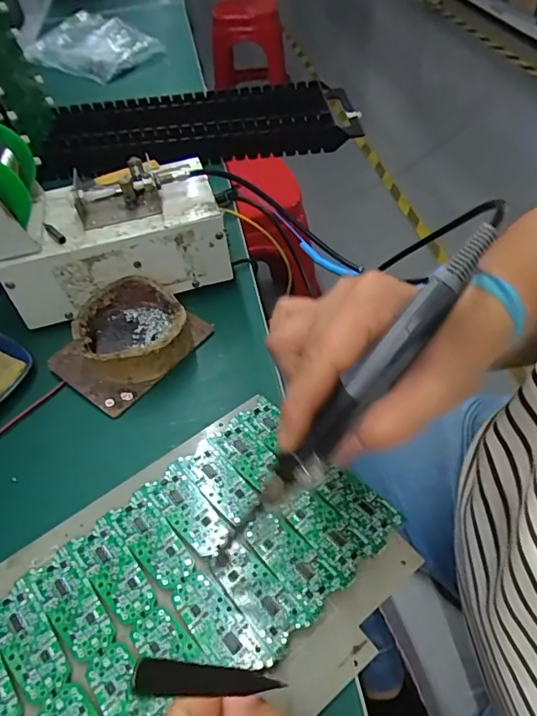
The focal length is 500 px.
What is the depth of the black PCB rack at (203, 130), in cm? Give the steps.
Endpoints: (45, 148), (359, 113)
True size ≈ 39.5 cm
Apparent size = √((359 − 45)² + (148 − 113)²) = 316 px
Depth = focal length × true size / apparent size = 500 × 39.5 / 316 = 62.5 cm
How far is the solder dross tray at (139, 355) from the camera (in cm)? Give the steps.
Endpoints: (170, 292), (84, 397)
True size ≈ 10.6 cm
Apparent size = √((170 − 84)² + (397 − 292)²) = 136 px
Depth = focal length × true size / apparent size = 500 × 10.6 / 136 = 39.0 cm
